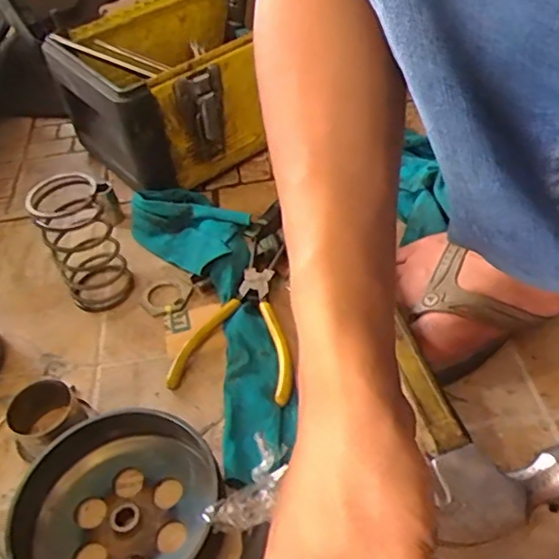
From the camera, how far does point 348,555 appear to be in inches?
8.41

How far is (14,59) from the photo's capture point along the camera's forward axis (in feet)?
2.046

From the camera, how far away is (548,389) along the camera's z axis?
15.41 inches

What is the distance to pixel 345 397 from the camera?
22.9 centimetres

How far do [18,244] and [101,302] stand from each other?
5.20 inches

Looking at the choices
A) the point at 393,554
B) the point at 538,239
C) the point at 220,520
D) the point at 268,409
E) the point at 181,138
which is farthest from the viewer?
the point at 181,138

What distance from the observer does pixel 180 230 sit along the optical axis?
1.672ft

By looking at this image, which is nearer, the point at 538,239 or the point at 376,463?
the point at 376,463

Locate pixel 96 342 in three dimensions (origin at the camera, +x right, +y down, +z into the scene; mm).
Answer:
(-142, 49, 456)

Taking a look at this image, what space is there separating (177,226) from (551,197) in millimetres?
311

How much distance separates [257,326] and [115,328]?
11.4cm

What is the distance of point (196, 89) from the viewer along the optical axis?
498 mm

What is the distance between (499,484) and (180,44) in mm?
555

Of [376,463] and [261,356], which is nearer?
[376,463]

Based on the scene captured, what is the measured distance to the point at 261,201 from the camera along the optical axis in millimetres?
523

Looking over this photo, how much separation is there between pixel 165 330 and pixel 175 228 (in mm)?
100

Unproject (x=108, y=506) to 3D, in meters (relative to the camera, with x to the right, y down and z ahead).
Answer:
(-0.105, 0.140, 0.360)

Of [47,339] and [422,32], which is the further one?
[47,339]

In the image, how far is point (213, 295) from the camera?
0.474 metres

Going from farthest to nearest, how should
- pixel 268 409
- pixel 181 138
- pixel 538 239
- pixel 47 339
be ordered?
pixel 181 138 → pixel 47 339 → pixel 268 409 → pixel 538 239

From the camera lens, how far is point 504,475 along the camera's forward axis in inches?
12.75

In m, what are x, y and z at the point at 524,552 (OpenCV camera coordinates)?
(0.134, 0.149, 0.320)

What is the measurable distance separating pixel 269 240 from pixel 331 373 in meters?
0.268
